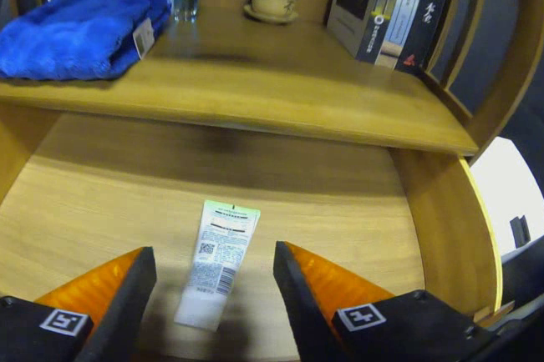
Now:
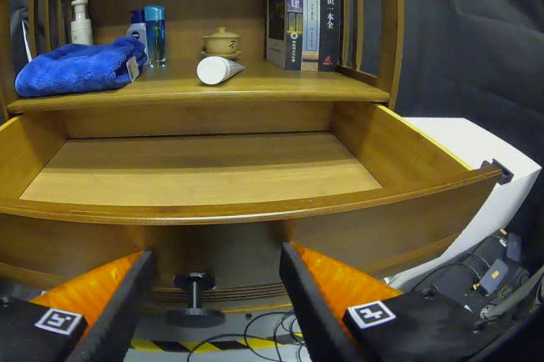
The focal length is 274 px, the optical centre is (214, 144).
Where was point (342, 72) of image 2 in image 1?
[424, 81]
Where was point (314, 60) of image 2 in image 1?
[394, 55]
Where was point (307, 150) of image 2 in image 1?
[355, 177]
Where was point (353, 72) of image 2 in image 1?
[439, 90]
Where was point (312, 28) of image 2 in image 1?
[403, 16]
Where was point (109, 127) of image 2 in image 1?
hidden
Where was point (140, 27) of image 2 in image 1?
out of view
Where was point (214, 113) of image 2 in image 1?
hidden
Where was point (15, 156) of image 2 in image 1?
out of view
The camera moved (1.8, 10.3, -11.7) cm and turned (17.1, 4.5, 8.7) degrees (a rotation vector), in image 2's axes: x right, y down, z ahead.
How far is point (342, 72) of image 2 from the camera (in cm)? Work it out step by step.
Same point in image 1: (424, 81)
Lens distortion: too large to triangulate
Estimated depth ≈ 45.3 cm
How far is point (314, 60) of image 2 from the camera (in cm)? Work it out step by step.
Same point in image 1: (394, 55)
Lens distortion: too large to triangulate
Estimated depth ≈ 46.5 cm
